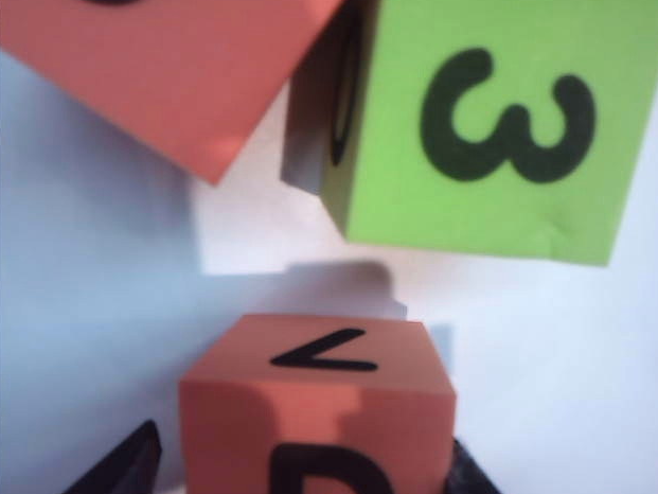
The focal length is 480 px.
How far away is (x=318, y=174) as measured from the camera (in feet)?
0.431

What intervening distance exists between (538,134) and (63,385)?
0.136 meters

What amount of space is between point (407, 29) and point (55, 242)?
0.338ft

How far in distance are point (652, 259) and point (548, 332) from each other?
4.0cm

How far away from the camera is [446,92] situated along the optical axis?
0.263ft

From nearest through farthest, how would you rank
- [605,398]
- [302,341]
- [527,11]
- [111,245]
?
[527,11] < [302,341] < [111,245] < [605,398]

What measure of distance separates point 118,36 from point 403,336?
8.4 centimetres

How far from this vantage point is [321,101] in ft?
0.415

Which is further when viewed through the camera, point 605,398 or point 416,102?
point 605,398

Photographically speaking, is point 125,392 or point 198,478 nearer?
point 198,478

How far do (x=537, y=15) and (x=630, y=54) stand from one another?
0.019 metres

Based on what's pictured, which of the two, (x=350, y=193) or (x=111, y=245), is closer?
(x=350, y=193)

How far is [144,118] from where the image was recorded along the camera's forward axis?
2.96 inches

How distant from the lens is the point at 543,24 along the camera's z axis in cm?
8.0

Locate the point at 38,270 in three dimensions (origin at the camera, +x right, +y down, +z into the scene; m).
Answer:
(-0.076, 0.006, 0.128)

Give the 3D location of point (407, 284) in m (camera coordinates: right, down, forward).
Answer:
(0.023, 0.011, 0.143)

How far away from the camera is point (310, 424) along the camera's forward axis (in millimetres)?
84

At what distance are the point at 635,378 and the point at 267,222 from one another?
0.135 metres

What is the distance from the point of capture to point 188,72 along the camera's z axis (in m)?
0.074

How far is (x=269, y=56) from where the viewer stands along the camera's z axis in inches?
2.97

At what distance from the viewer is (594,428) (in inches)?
6.49

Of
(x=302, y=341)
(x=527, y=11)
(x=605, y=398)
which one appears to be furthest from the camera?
(x=605, y=398)

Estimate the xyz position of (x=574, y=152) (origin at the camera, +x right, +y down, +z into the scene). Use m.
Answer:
(0.044, -0.017, 0.086)
